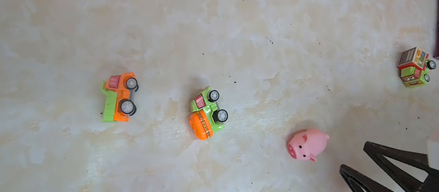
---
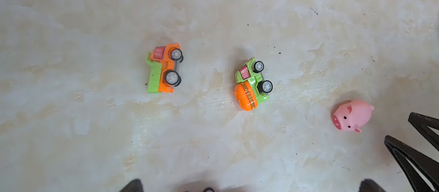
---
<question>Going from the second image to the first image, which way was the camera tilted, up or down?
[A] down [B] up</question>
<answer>[B]</answer>
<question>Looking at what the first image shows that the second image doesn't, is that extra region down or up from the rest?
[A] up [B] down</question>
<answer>[A]</answer>
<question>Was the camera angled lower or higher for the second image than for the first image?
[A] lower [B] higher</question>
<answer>[A]</answer>
